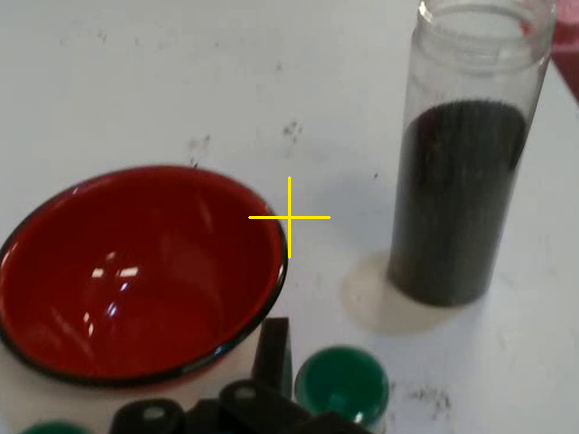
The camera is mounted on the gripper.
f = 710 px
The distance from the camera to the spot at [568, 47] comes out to 109.7 cm.
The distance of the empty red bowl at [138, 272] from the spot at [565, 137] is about 33.4 cm.
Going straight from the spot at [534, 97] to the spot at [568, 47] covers 85.6 cm.
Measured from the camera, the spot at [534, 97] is 33.1 cm away.
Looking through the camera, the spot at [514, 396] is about 38.1 cm away.
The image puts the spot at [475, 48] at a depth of 30.5 cm.
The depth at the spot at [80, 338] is 40.9 cm.
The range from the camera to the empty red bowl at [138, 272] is 43.8 cm.
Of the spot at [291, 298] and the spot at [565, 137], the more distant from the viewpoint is the spot at [565, 137].
